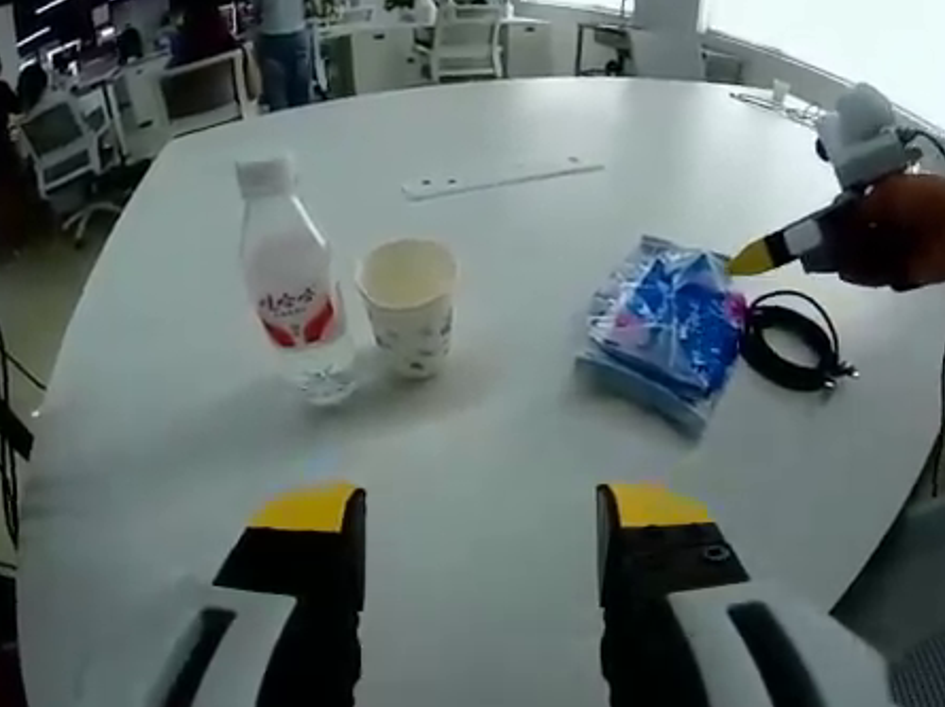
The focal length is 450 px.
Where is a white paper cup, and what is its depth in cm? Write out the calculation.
Location: (406, 277)
Opposite edges: (406, 240), (406, 376)
Apparent size = 376 − 240 = 136 px
Real size ≈ 9.4 cm
Distance = focal length × real size / apparent size = 450 × 9.4 / 136 = 31.1 cm
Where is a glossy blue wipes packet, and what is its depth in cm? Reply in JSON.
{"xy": [665, 317], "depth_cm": 31.8}
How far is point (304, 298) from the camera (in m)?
0.235
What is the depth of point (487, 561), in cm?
21.2
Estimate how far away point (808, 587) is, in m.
0.173
